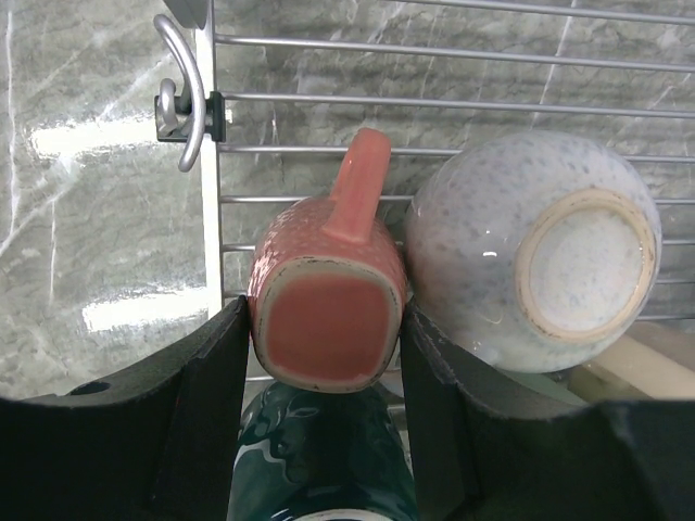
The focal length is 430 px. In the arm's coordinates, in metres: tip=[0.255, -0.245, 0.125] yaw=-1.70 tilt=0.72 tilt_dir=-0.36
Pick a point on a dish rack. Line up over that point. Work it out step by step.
Dish rack: at (199, 107)
Where the gripper would land: (329, 313)
Gap right in the image ~ -0.040 m
Gap up in the image ~ 0.066 m
Image right, in the arm's axes = (cos(yaw), sin(yaw)) = (cos(-1.70), sin(-1.70)) = (-0.129, -0.992)
Image up, in the arm's axes = (-sin(yaw), cos(yaw)) = (0.992, -0.129)
Move = gap right * image right + gap up * image up = -0.040 * (-0.129, -0.992) + 0.066 * (0.992, -0.129) = (0.071, 0.031) m
Goal = tip + move = (0.255, -0.245) + (0.071, 0.031) = (0.326, -0.214) m
Distance to move = sqrt(0.071**2 + 0.031**2) = 0.077 m
Lined up before the move (within 0.02 m)? 0.077 >= 0.02, so no
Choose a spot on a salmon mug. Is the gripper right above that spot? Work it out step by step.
Salmon mug: at (327, 287)
Where the gripper would land: (329, 313)
Gap right in the image ~ -0.003 m
Gap up in the image ~ 0.014 m
Image right, in the arm's axes = (cos(yaw), sin(yaw)) = (cos(-1.70), sin(-1.70)) = (-0.129, -0.992)
Image up, in the arm's axes = (-sin(yaw), cos(yaw)) = (0.992, -0.129)
Move = gap right * image right + gap up * image up = -0.003 * (-0.129, -0.992) + 0.014 * (0.992, -0.129) = (0.014, 0.001) m
Goal = tip + move = (0.255, -0.245) + (0.014, 0.001) = (0.269, -0.244) m
Distance to move = sqrt(0.014**2 + 0.001**2) = 0.014 m
Lined up (within 0.02 m)? 0.014 < 0.02, so yes
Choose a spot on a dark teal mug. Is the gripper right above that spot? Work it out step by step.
Dark teal mug: at (321, 458)
Where the gripper would land: (329, 313)
Gap right in the image ~ -0.001 m
Gap up in the image ~ -0.059 m
Image right, in the arm's axes = (cos(yaw), sin(yaw)) = (cos(-1.70), sin(-1.70)) = (-0.129, -0.992)
Image up, in the arm's axes = (-sin(yaw), cos(yaw)) = (0.992, -0.129)
Move = gap right * image right + gap up * image up = -0.001 * (-0.129, -0.992) + (-0.059) * (0.992, -0.129) = (-0.058, 0.009) m
Goal = tip + move = (0.255, -0.245) + (-0.058, 0.009) = (0.197, -0.236) m
Distance to move = sqrt((-0.058)**2 + 0.009**2) = 0.059 m
Lined up (within 0.02 m)? 0.059 >= 0.02, so no
